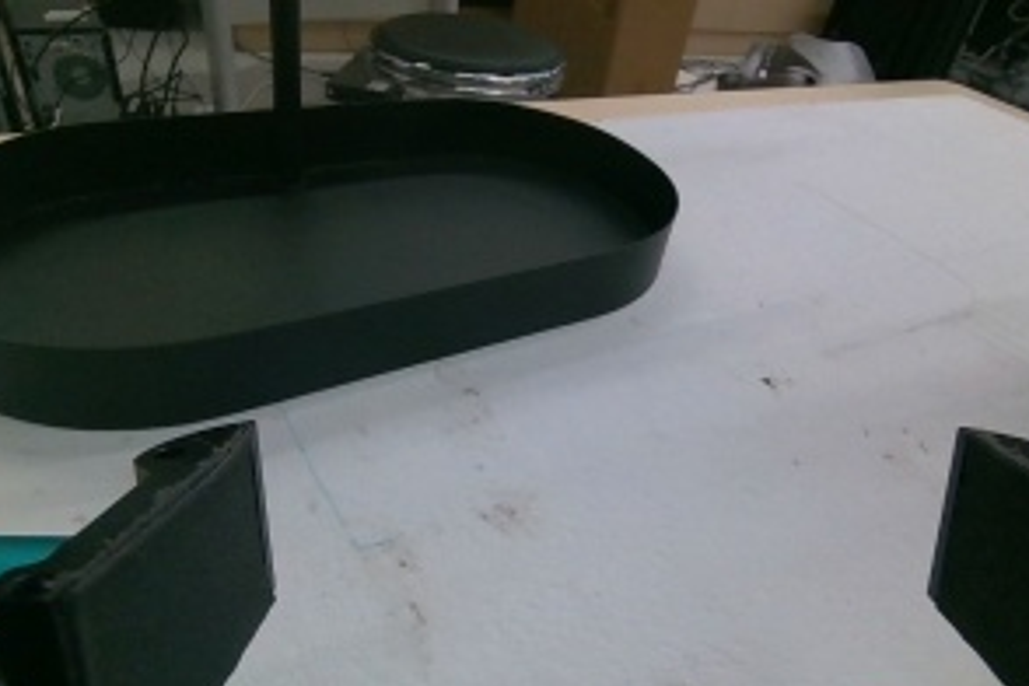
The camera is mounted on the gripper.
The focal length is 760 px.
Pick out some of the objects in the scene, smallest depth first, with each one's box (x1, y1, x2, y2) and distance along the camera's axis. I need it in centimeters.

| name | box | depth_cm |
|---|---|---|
| black round stool | [329, 14, 564, 102] | 112.7 |
| black computer tower | [0, 0, 122, 130] | 136.2 |

